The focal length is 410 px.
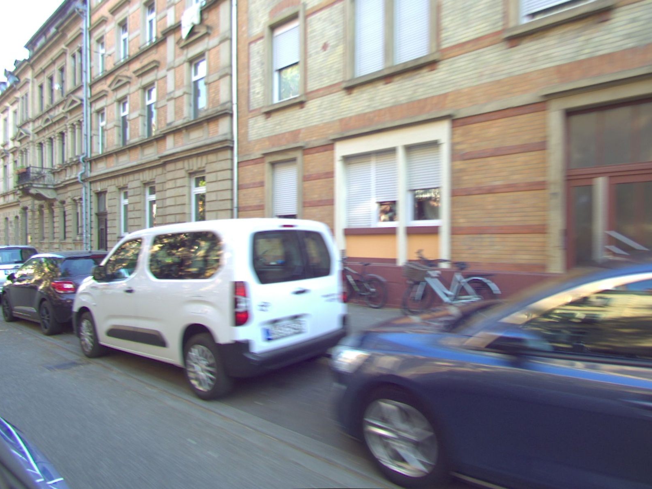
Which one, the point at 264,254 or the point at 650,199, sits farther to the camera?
the point at 650,199

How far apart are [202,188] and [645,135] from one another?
43.8ft

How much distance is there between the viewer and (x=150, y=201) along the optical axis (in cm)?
1666

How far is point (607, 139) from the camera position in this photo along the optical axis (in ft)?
20.6

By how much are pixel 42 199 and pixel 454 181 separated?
84.0 ft

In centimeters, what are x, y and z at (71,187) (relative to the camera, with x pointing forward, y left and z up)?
(2152, 1302, 283)

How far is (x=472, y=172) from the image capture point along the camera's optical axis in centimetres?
759

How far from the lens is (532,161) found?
22.5 ft

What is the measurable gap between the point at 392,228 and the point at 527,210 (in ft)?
9.28

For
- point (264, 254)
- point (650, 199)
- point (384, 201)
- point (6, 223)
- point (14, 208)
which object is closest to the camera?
point (264, 254)

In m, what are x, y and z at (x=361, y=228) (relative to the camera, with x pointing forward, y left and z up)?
(9.41, -0.83, 0.36)

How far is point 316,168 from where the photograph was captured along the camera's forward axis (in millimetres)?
10303

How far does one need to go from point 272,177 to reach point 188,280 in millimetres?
7642

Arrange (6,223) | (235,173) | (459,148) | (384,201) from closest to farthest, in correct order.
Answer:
(459,148), (384,201), (235,173), (6,223)

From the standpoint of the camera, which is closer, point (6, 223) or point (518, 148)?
point (518, 148)

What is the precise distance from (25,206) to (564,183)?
31.5m

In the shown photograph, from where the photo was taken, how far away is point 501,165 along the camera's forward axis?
7248 mm

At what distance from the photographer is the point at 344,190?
978cm

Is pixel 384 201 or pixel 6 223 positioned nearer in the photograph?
pixel 384 201

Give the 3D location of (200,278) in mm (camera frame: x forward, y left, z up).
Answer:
(4103, 1240, -330)

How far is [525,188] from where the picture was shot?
6.97 meters

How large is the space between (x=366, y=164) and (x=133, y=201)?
38.4ft

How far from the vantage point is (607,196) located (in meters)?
6.30
